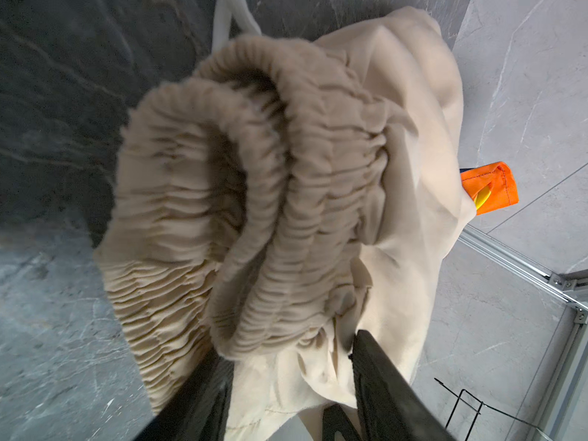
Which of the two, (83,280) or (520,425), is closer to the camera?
(83,280)

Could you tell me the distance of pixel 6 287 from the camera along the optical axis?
70 millimetres

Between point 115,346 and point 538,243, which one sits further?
point 538,243

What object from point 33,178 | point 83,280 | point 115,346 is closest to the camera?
point 33,178

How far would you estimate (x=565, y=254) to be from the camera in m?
0.510

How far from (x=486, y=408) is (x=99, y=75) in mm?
778

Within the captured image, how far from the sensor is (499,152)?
42.7 cm

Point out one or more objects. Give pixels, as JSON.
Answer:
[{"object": "gathered waistband", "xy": [286, 172]}]

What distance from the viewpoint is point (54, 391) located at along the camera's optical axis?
0.102 m

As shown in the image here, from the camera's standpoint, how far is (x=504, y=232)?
0.577m

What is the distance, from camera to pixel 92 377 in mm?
115

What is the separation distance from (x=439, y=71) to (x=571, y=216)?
0.503 m

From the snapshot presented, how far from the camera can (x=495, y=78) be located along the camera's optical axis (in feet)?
1.117

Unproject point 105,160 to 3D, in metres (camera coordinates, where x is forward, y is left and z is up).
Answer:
(0.072, 0.055, 0.016)

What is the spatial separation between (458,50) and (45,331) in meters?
0.483

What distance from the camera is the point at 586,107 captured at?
0.303 metres

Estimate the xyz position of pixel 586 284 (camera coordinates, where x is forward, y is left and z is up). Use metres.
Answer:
(0.506, -0.594, -0.122)

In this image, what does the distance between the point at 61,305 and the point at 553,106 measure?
0.518 m
